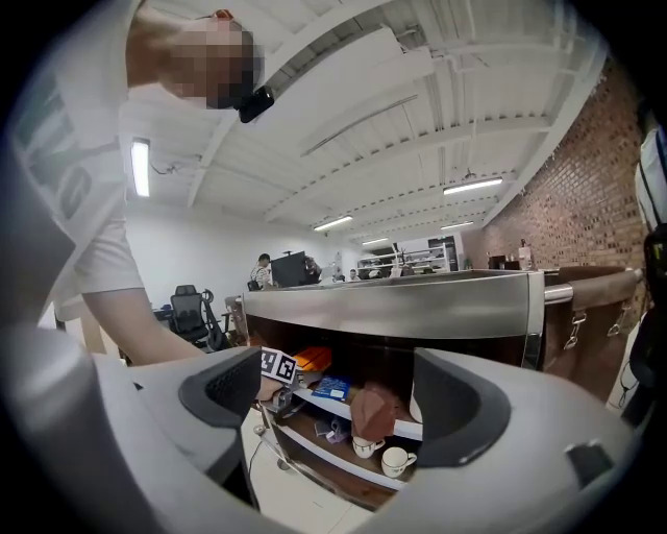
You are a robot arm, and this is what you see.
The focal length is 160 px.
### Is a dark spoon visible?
no

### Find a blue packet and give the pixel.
<331, 388>

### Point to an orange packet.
<312, 359>

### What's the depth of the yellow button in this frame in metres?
I'd need a view that shows the yellow button, and this one doesn't.

